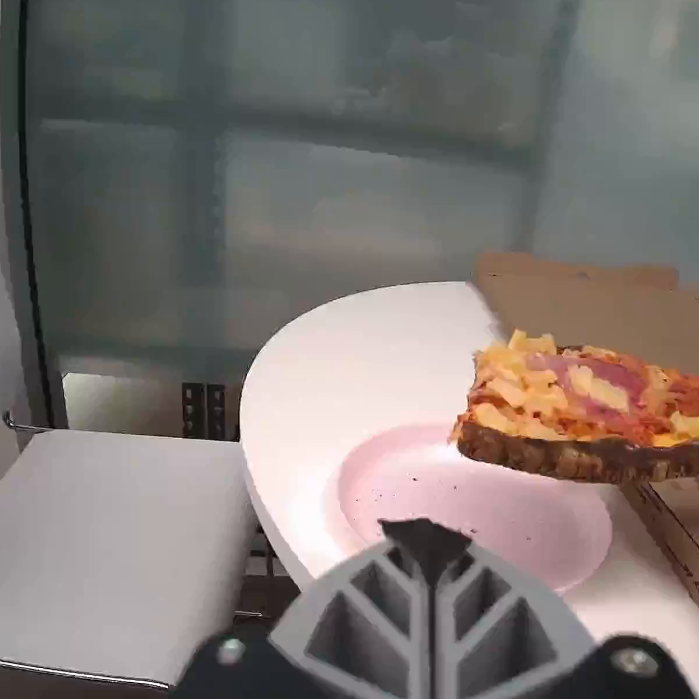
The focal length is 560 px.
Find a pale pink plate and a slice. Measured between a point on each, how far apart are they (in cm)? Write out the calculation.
Pale pink plate: at (548, 526), depth ≈ 38.6 cm
Slice: at (569, 413), depth ≈ 26.6 cm
Gap across the image ≈ 8.4 cm
Depth gap = 38.6 − 26.6 = 12.0 cm
Distance = √(gap across the image² + depth gap²) = √(8.4² + 12.0²) = 14.6 cm
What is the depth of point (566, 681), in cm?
6.8
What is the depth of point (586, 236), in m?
1.050
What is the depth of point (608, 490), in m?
0.442
